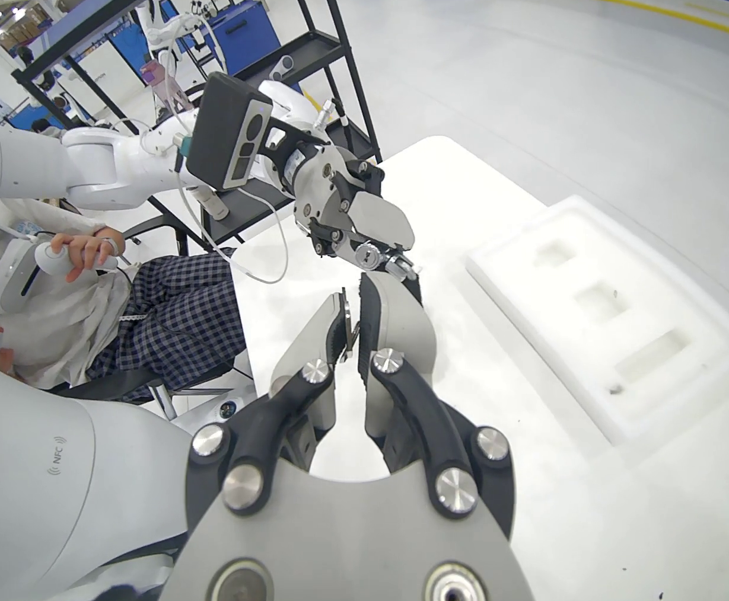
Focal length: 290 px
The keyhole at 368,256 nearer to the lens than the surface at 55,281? yes
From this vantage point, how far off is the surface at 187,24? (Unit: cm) 196.5 centimeters
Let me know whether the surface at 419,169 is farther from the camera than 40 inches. no
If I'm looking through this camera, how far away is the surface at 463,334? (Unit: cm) 42.9 centimeters
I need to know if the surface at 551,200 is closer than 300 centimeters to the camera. yes
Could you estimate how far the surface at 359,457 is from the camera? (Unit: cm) 39.0 centimeters
